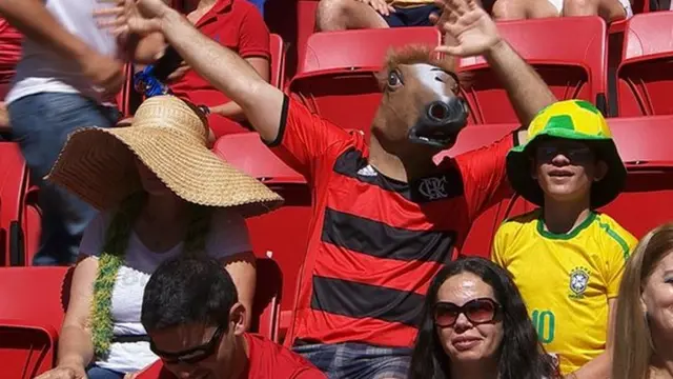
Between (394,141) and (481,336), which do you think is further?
(394,141)

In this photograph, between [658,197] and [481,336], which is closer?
[481,336]

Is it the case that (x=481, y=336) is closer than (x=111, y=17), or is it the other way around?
(x=481, y=336)

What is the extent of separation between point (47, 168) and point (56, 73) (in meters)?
0.28

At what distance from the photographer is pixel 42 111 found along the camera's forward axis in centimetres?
384

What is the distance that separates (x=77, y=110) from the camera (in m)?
3.86

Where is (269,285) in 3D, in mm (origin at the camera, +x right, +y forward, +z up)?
(-172, 3445, -248)

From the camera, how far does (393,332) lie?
3314 mm

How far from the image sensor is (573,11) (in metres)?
5.05

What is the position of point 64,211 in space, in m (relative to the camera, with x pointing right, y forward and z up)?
(-0.79, 3.87, -0.06)

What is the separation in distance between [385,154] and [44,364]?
1020mm

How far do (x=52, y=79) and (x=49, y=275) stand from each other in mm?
630

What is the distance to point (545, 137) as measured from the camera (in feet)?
10.6

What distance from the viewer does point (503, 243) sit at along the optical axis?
130 inches

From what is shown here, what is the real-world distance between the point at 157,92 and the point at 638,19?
1.67 meters

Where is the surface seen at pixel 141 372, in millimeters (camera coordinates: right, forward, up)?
(-436, 2986, -407)

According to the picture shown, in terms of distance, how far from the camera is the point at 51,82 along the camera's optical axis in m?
3.86

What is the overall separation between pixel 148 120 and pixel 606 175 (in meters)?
1.22

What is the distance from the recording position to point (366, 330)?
3.32 metres

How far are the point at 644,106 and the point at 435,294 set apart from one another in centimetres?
192

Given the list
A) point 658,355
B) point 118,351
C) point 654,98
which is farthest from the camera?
point 654,98

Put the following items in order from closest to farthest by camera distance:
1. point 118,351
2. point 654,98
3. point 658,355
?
point 658,355 → point 118,351 → point 654,98

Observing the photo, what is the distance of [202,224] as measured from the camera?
346 centimetres
